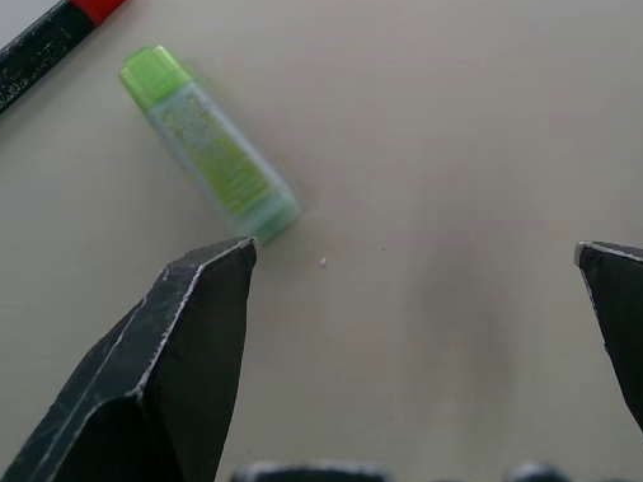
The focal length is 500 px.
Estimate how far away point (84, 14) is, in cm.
25.6
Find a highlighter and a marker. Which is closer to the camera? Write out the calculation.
Highlighter: at (207, 146), depth ≈ 18.5 cm
Marker: at (50, 33), depth ≈ 24.8 cm
Depths: 18.5 < 24.8
Closer to the camera: highlighter
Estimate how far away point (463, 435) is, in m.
0.123
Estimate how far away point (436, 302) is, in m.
0.145
